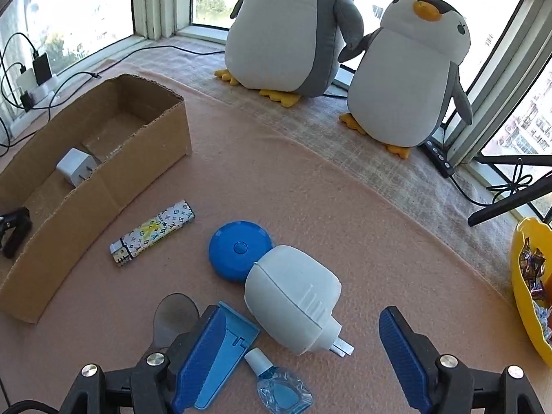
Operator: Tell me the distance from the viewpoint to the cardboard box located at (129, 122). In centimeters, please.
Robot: about 23.8 centimeters
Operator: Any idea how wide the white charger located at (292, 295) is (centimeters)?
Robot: about 5.3 centimeters
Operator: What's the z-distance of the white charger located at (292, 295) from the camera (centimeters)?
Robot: about 13.8 centimeters
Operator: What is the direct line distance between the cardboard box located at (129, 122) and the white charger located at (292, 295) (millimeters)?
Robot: about 299 millimeters
